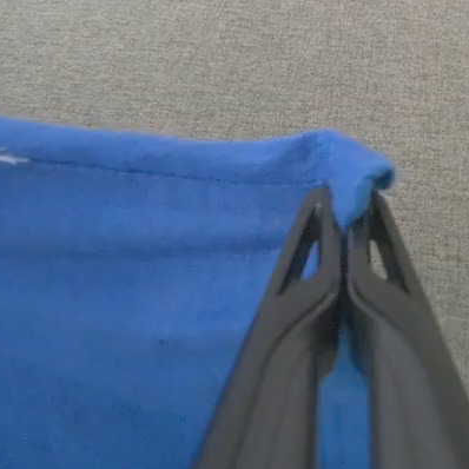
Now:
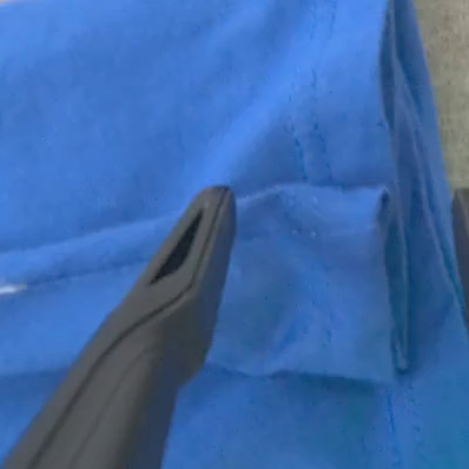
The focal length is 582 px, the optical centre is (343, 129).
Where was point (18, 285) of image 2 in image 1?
moved
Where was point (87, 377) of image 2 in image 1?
on the gripper
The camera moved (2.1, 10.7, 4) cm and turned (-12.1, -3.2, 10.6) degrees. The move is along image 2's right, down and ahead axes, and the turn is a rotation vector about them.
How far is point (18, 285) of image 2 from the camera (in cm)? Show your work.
Match in image 1: it moved, so can't triangulate
Depth ≈ 11.3 cm
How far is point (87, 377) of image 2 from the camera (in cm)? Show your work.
Match in image 1: it moves with the camera, so can't triangulate
Depth ≈ 6.8 cm
